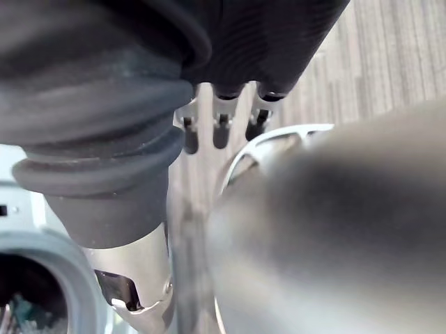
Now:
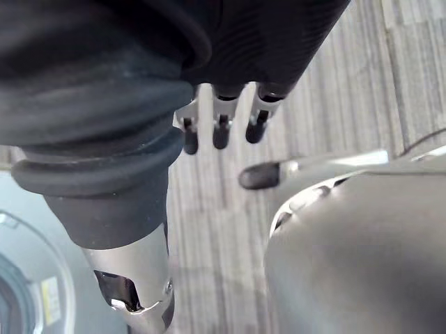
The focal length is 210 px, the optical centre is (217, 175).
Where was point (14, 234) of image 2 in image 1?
hidden
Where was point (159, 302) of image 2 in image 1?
on the gripper
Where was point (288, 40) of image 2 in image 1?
on the gripper
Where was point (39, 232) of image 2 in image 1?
hidden
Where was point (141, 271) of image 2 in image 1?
on the gripper
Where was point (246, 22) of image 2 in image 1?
on the gripper
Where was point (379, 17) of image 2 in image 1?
out of view
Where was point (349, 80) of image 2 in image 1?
[440, 71]
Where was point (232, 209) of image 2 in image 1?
hidden
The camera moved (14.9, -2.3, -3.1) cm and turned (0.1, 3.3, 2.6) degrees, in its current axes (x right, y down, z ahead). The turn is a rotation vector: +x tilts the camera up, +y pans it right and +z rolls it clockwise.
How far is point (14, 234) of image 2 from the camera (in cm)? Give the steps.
Same point in image 1: hidden, so can't triangulate
Estimated depth ≈ 39.9 cm
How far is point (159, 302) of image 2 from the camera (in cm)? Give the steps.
Same point in image 1: it moves with the camera, so can't triangulate
Estimated depth ≈ 8.0 cm
